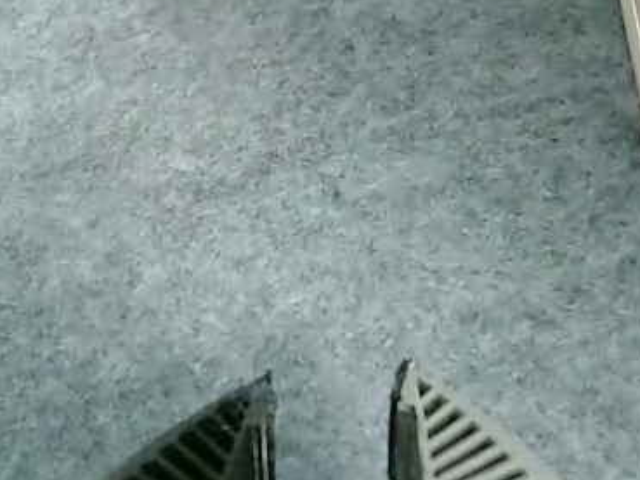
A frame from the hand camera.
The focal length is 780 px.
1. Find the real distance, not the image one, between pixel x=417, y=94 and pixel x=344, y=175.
I get 28 mm.
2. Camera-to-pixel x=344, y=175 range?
I'd say 192 mm.
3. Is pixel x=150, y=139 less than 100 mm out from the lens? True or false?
False.
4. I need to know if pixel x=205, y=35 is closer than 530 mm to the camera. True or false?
True.
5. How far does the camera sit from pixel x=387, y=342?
Roughly 169 mm from the viewpoint.
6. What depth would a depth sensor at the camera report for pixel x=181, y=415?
Looks like 172 mm.
